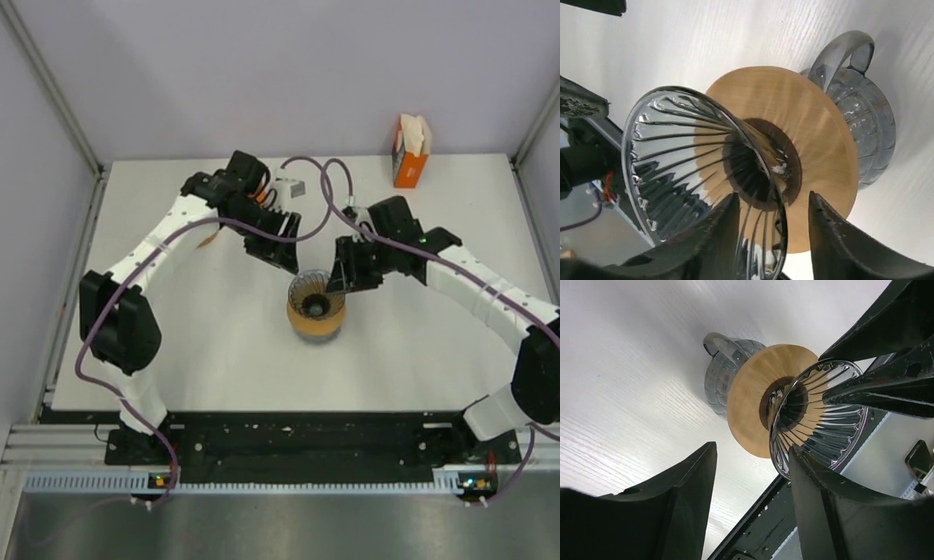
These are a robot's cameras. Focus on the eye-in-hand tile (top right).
whats the distance gripper tips -> the handle seen at (831, 59) 0.087 meters in a straight line.
